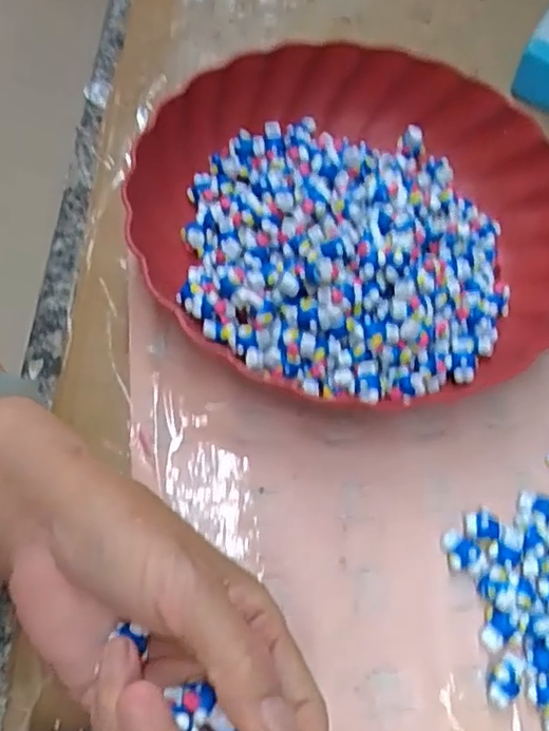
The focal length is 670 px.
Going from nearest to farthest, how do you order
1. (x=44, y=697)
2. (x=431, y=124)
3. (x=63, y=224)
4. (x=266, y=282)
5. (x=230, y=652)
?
(x=230, y=652)
(x=44, y=697)
(x=266, y=282)
(x=63, y=224)
(x=431, y=124)

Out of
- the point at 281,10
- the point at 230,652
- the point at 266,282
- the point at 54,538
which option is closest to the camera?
the point at 230,652

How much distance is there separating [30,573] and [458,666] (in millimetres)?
190

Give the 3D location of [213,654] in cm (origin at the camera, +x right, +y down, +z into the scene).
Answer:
(-1.8, 8.8, 19.9)

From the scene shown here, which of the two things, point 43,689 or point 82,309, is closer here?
point 43,689

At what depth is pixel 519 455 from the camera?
34.8 cm

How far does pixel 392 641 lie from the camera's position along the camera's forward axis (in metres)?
0.295

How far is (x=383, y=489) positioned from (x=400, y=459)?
0.019 meters

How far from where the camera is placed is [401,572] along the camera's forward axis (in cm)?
31.1

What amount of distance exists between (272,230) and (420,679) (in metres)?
0.231

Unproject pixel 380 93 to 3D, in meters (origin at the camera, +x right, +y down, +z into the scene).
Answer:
(0.070, -0.179, 0.447)

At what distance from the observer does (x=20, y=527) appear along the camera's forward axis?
23.7cm

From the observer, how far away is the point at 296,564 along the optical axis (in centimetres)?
30.8

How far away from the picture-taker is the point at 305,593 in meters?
0.302

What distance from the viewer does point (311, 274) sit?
33.2 centimetres

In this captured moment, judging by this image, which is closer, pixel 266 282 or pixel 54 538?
pixel 54 538

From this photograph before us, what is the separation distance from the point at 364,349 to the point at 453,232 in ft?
0.316

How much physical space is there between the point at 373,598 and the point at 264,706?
12.1 centimetres

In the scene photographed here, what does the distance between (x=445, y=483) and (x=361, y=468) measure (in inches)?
1.70

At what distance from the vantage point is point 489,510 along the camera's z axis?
32.4 centimetres

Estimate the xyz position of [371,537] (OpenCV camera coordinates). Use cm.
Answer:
(4.7, 8.3, 31.8)

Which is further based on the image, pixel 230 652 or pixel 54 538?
pixel 54 538

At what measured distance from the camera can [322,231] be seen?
35.1 cm
